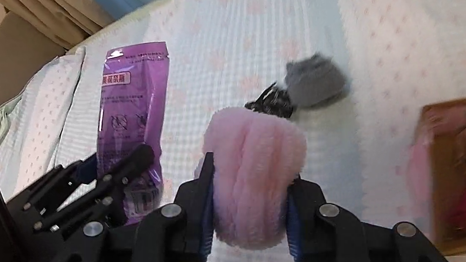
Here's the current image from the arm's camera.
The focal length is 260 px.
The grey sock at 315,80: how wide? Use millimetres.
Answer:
Probably around 85 mm.
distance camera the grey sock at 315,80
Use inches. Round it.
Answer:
It's roughly 14 in from the lens.
